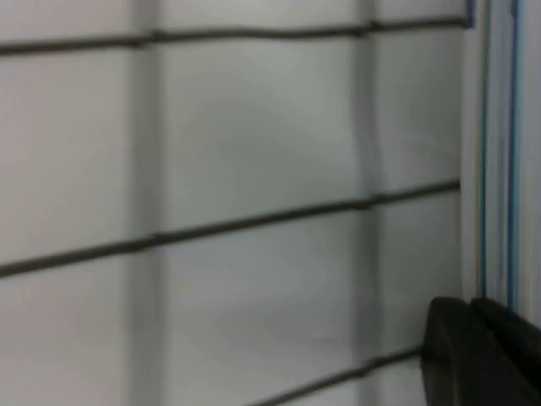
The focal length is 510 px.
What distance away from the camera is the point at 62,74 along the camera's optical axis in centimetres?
11.8

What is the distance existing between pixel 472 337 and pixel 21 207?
9.8cm

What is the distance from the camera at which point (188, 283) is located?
0.129m

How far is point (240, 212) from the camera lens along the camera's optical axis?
0.436ft

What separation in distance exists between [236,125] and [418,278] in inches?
2.77

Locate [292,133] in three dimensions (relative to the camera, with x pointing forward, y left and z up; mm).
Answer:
(137, -7, 21)

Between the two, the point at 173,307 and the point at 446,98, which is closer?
the point at 173,307

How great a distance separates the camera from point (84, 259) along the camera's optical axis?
12.1cm

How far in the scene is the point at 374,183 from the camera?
0.479 ft

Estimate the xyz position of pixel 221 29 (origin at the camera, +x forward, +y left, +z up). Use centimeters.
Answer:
(13.0, 1.1, 4.6)

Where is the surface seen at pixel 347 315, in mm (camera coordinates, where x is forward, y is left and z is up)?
(144, -23, -30)

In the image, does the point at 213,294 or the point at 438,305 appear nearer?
the point at 438,305

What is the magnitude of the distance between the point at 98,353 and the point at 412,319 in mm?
88

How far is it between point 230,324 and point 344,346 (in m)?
0.034

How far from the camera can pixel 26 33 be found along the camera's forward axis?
11.6 centimetres

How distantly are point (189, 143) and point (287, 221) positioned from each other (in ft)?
0.109

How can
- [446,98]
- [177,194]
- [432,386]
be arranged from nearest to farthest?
[432,386]
[177,194]
[446,98]

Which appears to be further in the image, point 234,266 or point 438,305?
point 234,266

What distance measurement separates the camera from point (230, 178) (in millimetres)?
132

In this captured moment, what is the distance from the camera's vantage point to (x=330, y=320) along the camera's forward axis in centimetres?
14.2

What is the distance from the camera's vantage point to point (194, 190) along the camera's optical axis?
129 millimetres

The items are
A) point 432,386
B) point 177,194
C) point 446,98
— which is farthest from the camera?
point 446,98
